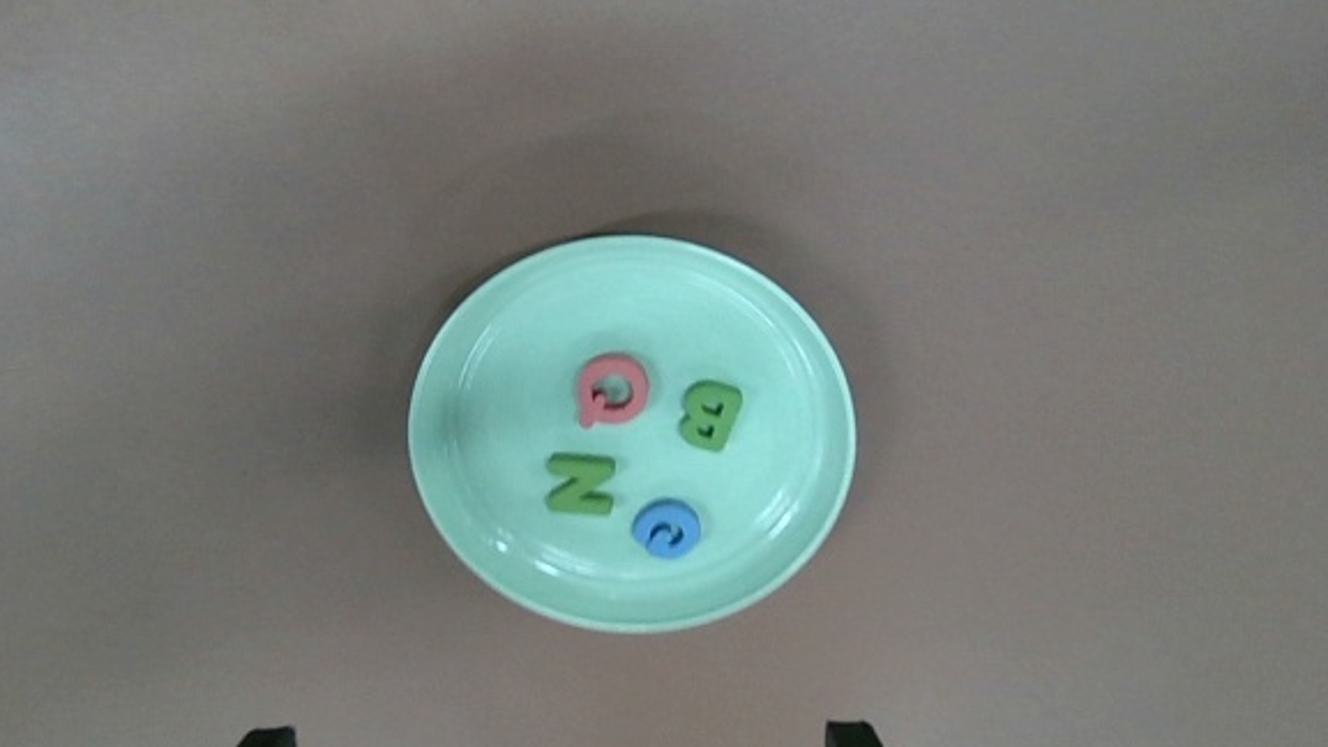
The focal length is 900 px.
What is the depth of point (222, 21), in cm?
35.3
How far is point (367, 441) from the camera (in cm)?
43.4
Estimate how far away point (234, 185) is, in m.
0.38
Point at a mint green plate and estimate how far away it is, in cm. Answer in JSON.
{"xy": [665, 303], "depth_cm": 39.2}
